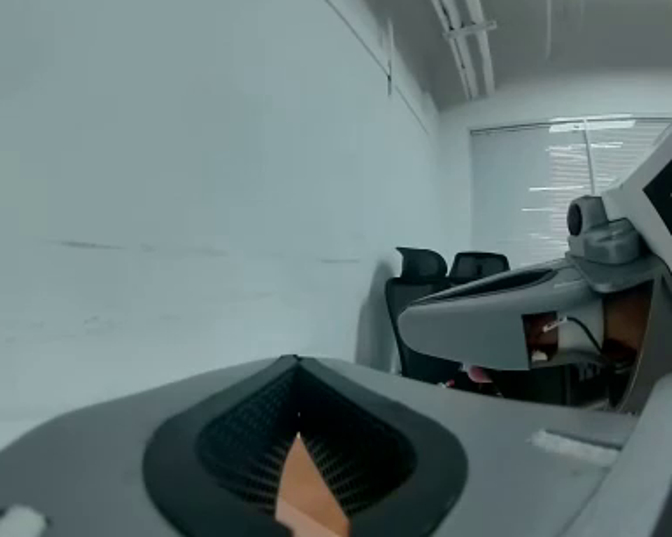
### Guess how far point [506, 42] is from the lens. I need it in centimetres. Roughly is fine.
Its depth is about 192cm.

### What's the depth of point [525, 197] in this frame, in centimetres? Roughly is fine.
About 207cm.

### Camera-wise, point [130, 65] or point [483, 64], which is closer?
The nearer one is point [130, 65].

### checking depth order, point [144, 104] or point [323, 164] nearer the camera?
Point [144, 104], it seems.

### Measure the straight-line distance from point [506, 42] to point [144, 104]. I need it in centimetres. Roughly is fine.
Looks like 330cm.

